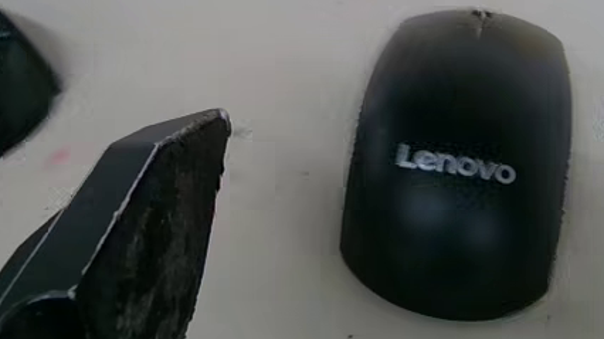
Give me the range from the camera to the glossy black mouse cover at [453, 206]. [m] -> 0.130
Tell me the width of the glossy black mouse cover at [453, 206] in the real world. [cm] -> 5.6
